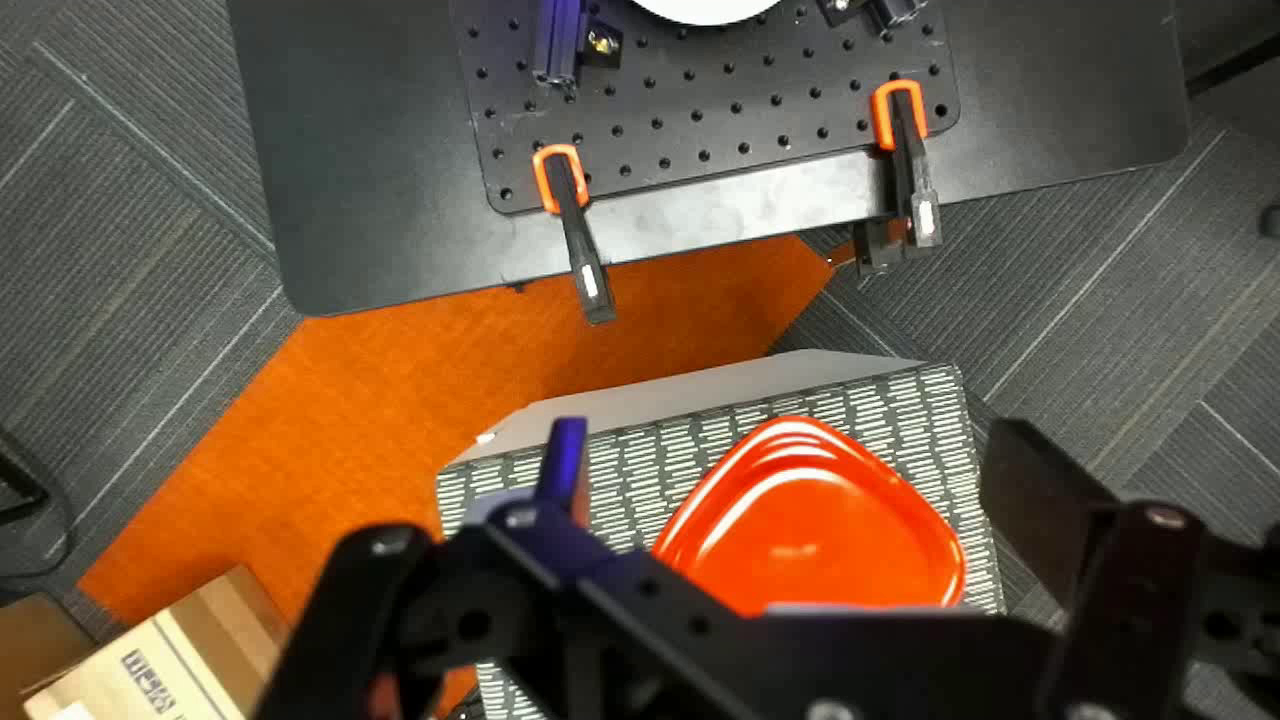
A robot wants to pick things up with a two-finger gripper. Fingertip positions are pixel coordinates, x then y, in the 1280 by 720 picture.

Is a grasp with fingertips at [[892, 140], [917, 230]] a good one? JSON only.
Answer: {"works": false, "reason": "too_narrow"}

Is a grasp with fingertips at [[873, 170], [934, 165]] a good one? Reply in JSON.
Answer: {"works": true}

